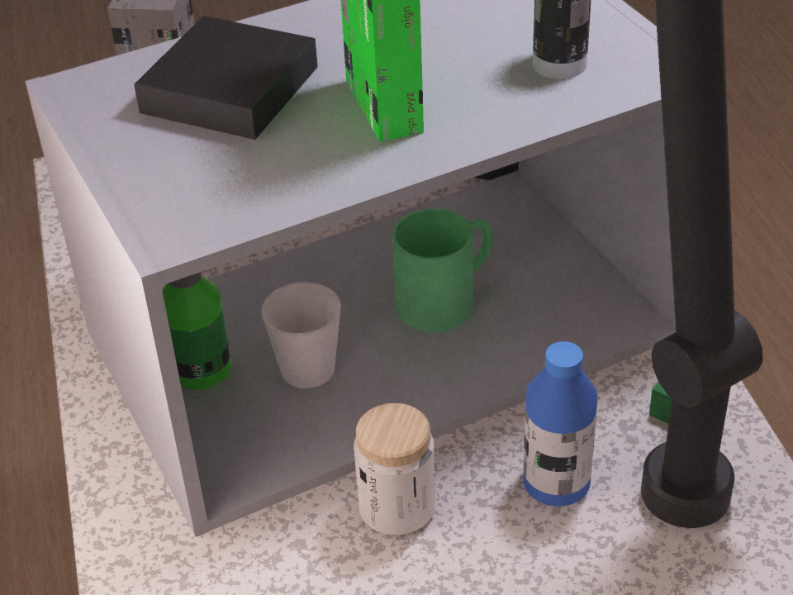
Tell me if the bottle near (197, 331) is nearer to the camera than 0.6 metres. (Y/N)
N
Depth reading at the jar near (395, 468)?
It's about 1.1 metres away.
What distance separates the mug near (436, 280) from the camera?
Around 1.3 metres.
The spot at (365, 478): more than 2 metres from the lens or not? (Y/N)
N
